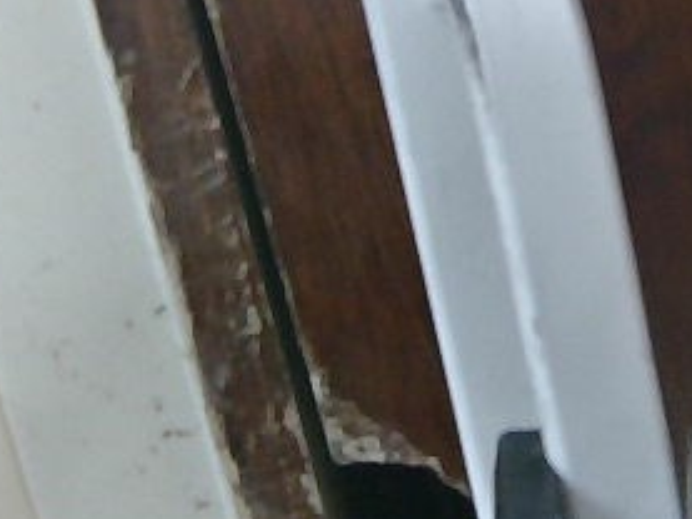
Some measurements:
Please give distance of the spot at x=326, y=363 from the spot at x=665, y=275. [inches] 2.0 inches.
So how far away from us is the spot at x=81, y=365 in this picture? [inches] 6.9 inches.
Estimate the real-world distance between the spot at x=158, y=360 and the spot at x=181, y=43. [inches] 1.8 inches.
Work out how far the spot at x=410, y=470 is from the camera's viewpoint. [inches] 6.8 inches.
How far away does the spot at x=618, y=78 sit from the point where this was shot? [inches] 6.5 inches.
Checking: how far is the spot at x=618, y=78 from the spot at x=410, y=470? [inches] 2.5 inches.
